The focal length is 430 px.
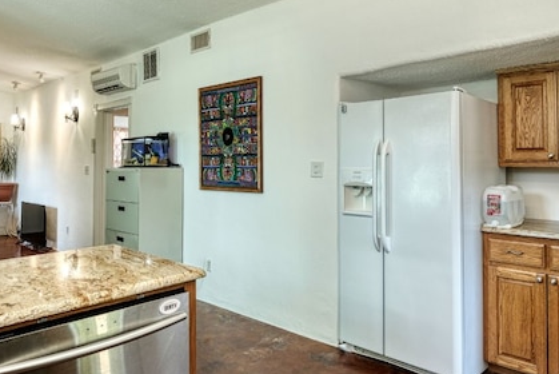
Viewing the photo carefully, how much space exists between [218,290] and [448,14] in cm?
298

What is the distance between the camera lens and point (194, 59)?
4123mm

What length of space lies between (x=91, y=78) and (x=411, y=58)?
4398 mm

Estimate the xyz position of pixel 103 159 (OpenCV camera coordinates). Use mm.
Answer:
(-2226, -370, 5729)

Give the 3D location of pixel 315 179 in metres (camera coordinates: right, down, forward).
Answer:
(0.27, -0.06, 3.11)

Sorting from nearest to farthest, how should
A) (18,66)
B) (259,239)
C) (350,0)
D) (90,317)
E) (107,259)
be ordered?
(90,317) < (107,259) < (350,0) < (259,239) < (18,66)

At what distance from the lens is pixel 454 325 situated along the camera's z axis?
2.34 m

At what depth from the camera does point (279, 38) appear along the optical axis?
3279mm

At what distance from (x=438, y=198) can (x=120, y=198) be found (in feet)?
10.7

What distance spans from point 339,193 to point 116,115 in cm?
424

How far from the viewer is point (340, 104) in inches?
113

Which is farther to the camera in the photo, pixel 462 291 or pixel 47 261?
pixel 462 291

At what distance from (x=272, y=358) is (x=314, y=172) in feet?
4.15

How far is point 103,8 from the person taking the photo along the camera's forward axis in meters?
3.57

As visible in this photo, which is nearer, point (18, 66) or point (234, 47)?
point (234, 47)

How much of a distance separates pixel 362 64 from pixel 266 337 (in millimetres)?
2072

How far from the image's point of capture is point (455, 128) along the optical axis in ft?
7.46

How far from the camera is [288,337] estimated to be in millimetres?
3236

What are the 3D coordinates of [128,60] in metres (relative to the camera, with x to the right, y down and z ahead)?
(-1.73, -1.48, 5.07)

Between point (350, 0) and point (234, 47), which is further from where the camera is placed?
point (234, 47)

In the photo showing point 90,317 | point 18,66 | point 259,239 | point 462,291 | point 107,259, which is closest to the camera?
point 90,317

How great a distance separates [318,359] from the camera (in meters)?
2.85

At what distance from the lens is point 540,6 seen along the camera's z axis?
196cm
